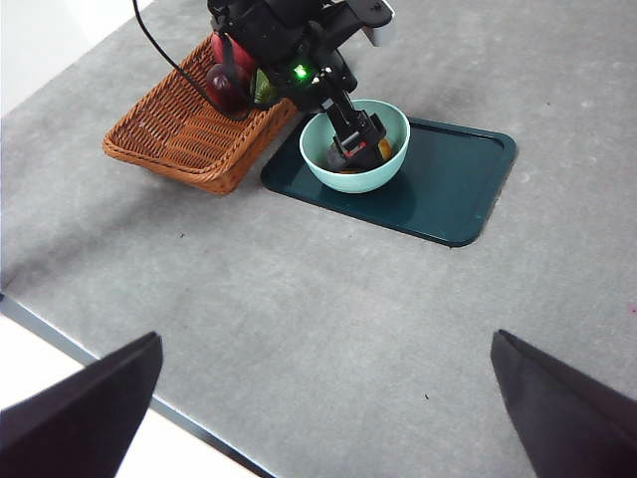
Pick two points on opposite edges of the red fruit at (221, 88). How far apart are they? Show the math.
Real span ≈ 5.5 cm
Opposite edges: (206, 88), (249, 88)
Span in pixels = 249 - 206 = 43 px
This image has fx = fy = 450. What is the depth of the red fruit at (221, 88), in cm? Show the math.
Depth = focal length * real span / span in pixels = 450 * 5.5 / 43 = 57.6 cm
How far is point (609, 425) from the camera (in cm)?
7.8
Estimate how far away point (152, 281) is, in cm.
48.7
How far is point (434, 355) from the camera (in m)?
0.383
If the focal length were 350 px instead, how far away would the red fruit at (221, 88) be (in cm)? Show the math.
Depth = focal length * real span / span in pixels = 350 * 5.5 / 43 = 44.8 cm
